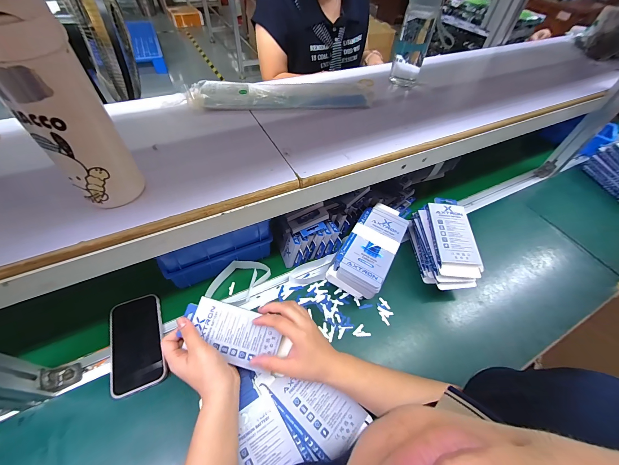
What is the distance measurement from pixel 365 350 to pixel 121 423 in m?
0.374

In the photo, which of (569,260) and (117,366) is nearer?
(117,366)

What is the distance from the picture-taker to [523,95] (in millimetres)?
848

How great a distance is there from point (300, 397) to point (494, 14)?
1087mm

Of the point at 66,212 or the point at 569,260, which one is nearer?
the point at 66,212

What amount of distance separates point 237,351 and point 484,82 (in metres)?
1.050

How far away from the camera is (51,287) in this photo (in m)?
0.297

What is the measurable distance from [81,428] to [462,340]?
598 mm

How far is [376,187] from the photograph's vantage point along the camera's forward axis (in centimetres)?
62.7

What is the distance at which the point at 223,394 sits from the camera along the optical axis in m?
0.343

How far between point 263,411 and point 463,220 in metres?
0.490

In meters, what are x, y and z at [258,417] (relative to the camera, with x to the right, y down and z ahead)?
(-0.072, 0.264, 0.378)

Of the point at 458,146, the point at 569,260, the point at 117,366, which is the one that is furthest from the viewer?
the point at 569,260

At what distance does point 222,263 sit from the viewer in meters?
0.494

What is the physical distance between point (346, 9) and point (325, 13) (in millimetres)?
69

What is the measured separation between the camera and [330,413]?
38.8cm

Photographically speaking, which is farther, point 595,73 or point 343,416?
point 595,73

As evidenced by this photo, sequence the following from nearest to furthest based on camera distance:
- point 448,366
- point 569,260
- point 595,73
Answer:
point 448,366 < point 569,260 < point 595,73

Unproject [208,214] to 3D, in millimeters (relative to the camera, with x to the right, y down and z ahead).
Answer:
(-123, -22, 322)

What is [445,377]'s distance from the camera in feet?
1.420

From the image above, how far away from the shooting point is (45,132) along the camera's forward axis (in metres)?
0.226

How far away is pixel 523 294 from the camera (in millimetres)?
521

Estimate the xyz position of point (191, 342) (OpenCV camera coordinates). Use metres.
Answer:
(-0.163, 0.151, 0.365)
